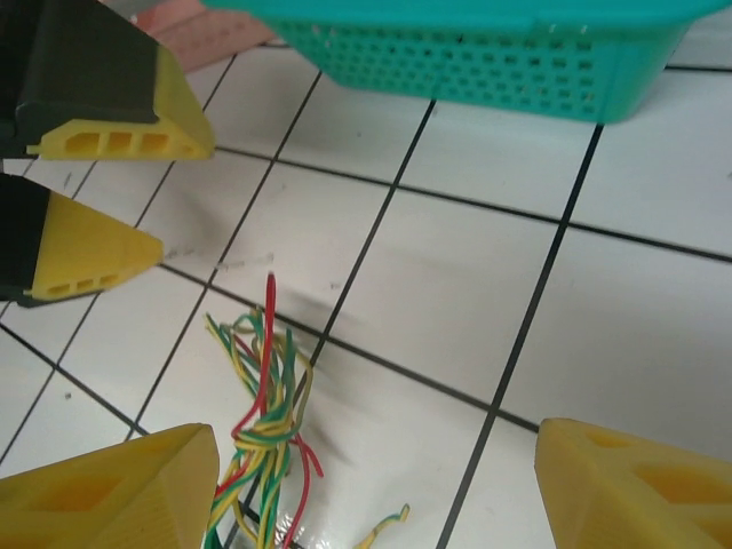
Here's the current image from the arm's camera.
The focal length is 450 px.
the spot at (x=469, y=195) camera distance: 10 inches
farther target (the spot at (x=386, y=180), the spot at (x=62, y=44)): the spot at (x=386, y=180)
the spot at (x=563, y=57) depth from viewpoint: 7 inches
